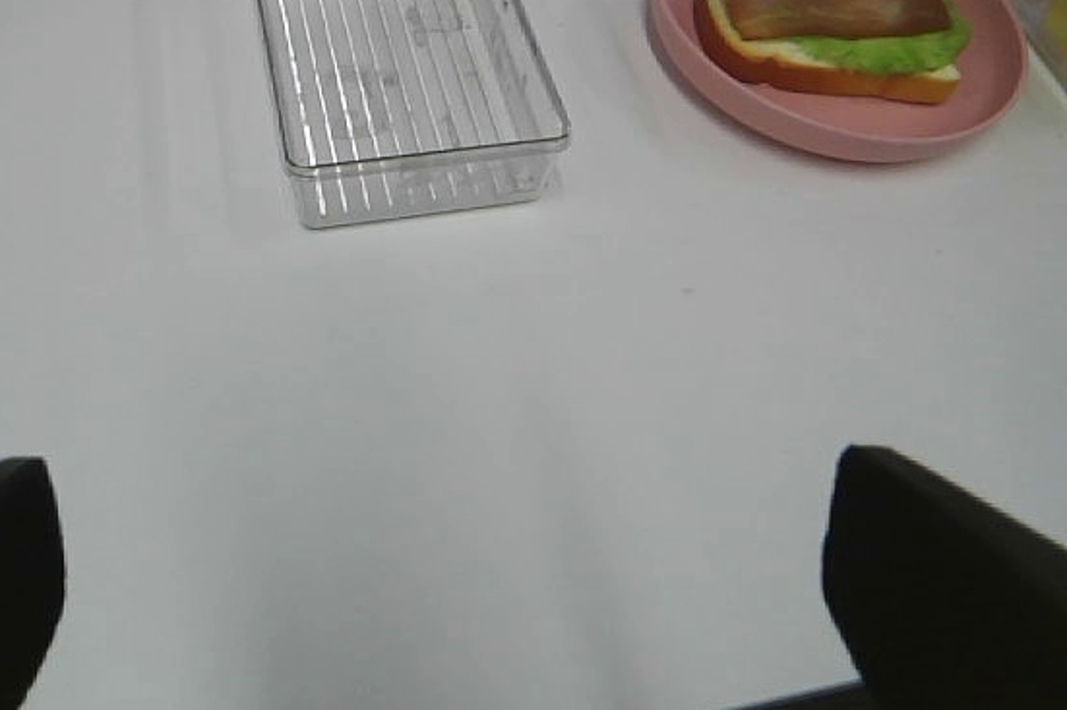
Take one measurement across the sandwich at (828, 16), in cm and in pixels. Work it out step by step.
Actual span: about 14.7 cm
Opposite edges: (698, 4), (968, 29)
Apparent span = sqrt((968 - 698)^2 + (29 - 4)^2) = 271 px
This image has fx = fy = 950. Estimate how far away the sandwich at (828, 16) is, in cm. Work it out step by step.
Distance = focal length * actual span / apparent span = 950 * 14.7 / 271 = 51.5 cm
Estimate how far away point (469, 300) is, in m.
0.438
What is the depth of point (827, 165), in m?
0.506
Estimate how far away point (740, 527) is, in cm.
38.3
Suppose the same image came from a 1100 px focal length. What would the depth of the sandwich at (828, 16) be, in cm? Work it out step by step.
Distance = focal length * actual span / apparent span = 1100 * 14.7 / 271 = 59.7 cm
